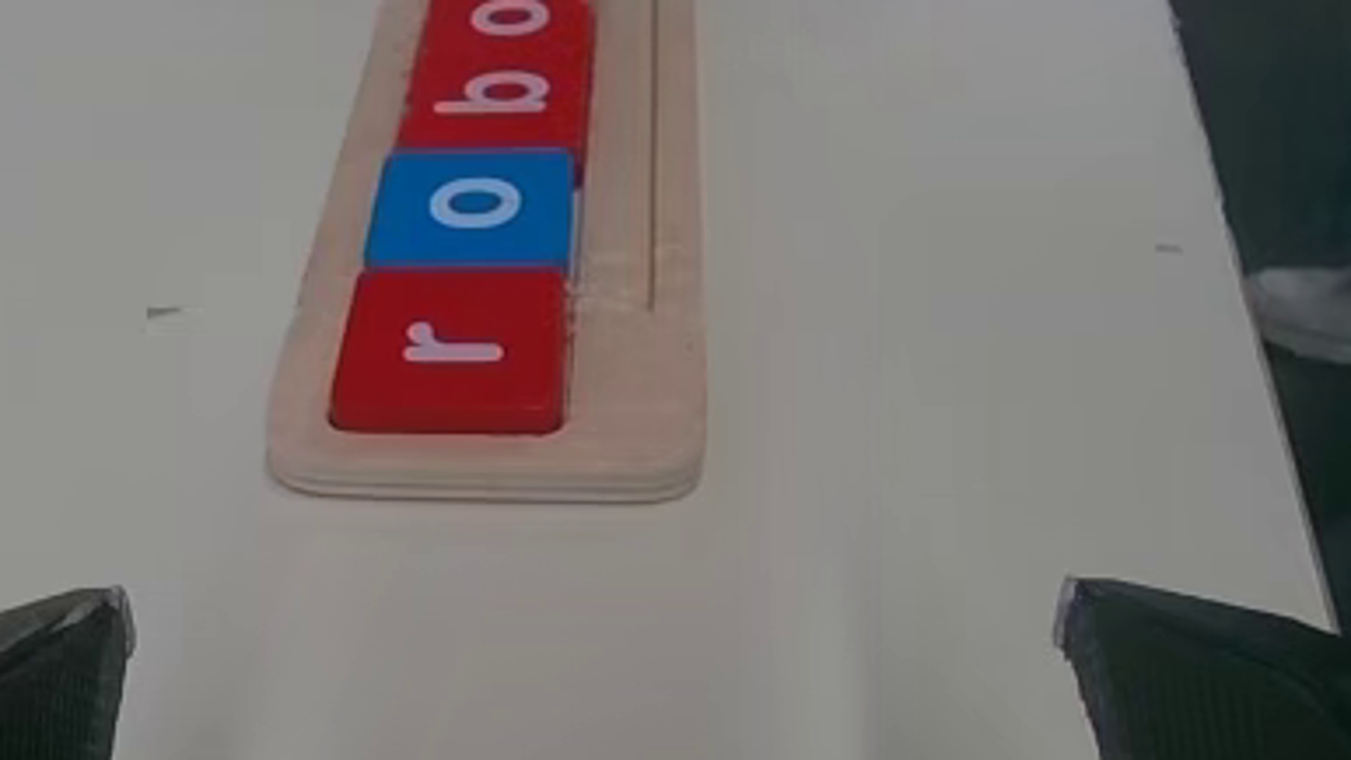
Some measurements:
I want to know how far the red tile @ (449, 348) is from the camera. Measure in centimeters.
around 18.8 centimeters
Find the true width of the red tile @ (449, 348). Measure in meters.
around 0.031 meters
